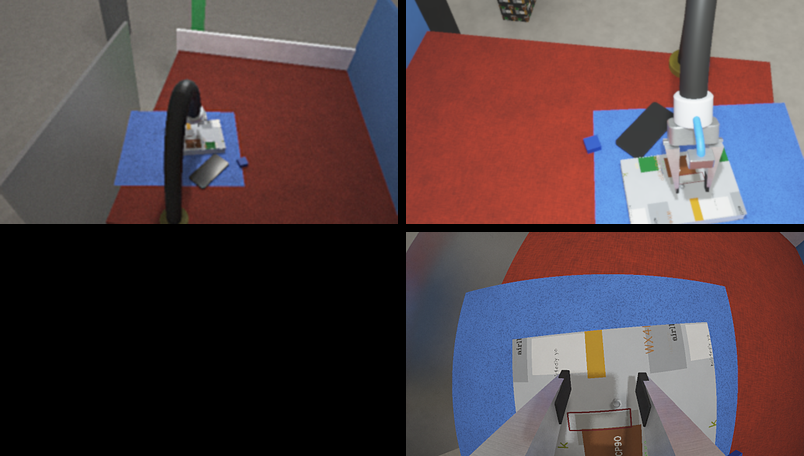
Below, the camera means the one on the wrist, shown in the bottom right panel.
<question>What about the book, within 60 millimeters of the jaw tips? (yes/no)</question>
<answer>Yes</answer>
